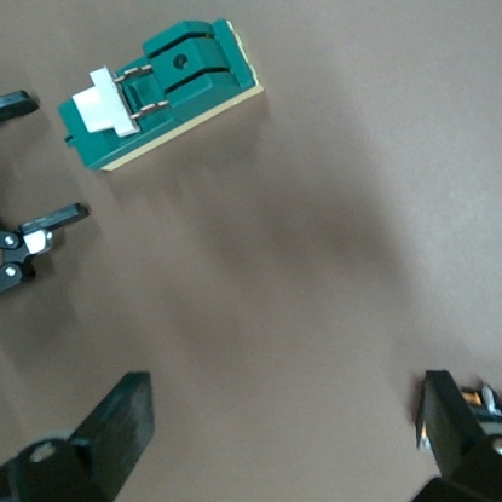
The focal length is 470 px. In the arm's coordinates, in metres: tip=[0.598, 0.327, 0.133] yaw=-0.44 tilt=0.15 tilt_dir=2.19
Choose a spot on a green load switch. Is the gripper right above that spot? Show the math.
Green load switch: at (195, 73)
Spot straight below the gripper: (327, 298)
Gap right in the picture ~ -0.068 m
Gap up in the picture ~ 0.137 m
Picture right, in the arm's axes = (cos(yaw), sin(yaw)) = (cos(-0.44), sin(-0.44)) = (0.905, -0.426)
Picture up, in the arm's axes = (-sin(yaw), cos(yaw)) = (0.426, 0.905)
Move = gap right * picture right + gap up * picture up = -0.068 * (0.905, -0.426) + 0.137 * (0.426, 0.905) = (-0.003, 0.153) m
Goal = tip + move = (0.598, 0.327) + (-0.003, 0.153) = (0.595, 0.480) m
Length of the move = sqrt((-0.003)**2 + 0.153**2) = 0.153 m
Lined up (within 0.02 m)? 0.153 >= 0.02, so no
